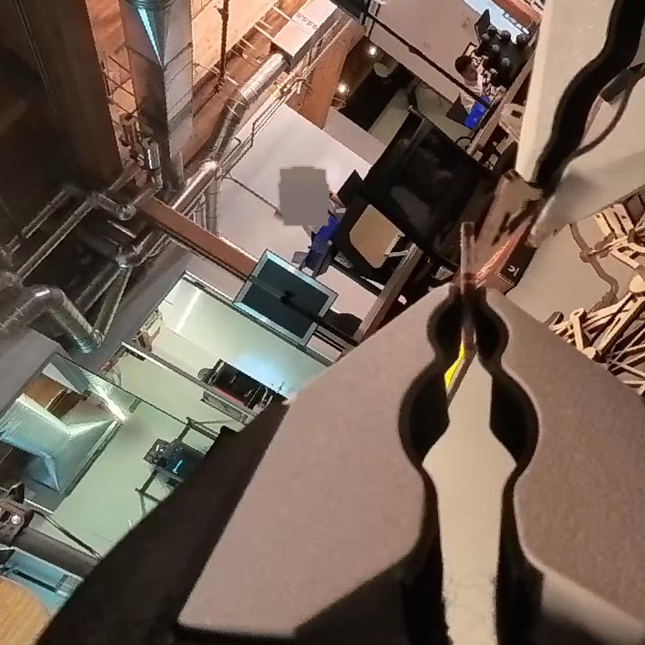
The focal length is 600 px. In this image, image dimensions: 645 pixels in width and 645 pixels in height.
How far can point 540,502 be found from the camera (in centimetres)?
7.3

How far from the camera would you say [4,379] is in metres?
5.015

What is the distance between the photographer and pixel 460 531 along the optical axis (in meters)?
0.331

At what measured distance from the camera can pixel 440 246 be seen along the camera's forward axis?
2314 millimetres

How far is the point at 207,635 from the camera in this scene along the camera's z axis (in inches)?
2.64

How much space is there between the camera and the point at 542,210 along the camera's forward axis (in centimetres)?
15.5
